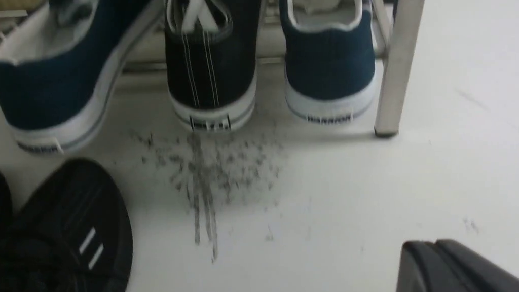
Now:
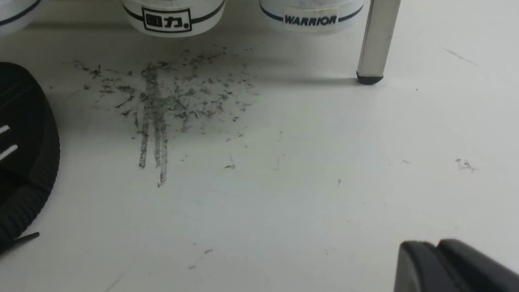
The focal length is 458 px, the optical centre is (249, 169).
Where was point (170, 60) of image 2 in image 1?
hidden
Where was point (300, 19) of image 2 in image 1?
[320, 118]
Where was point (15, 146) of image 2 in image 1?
[102, 246]
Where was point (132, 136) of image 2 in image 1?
[186, 211]
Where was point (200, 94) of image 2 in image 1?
[239, 159]
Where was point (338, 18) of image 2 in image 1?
[352, 114]
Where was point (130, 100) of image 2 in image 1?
[181, 171]
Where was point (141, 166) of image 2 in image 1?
[197, 242]
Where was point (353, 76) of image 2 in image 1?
[372, 131]
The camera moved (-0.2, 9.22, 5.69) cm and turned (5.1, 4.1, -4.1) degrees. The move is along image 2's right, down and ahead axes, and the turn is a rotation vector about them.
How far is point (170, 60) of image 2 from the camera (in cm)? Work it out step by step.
Match in image 1: hidden, so can't triangulate
Depth by eye ≈ 42.3 cm
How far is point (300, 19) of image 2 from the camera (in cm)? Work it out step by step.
Match in image 1: (320, 118)
Lens distortion: small
With the camera's turn undone = (320, 118) rotated by (-5.1, -4.1, 4.1) degrees = (288, 163)
Shift in y = 163 − 19 = 144 px
Pixels from centre = 163 − 169 = -6 px
Depth = (focal length × move down − pixels from centre × move ahead) ÷ shift = (458 × 9.22 − (-6) × 5.69) ÷ 144 = (4222.76 − (-34.14)) ÷ 144 = 4256.9 ÷ 144 = 29.6 cm
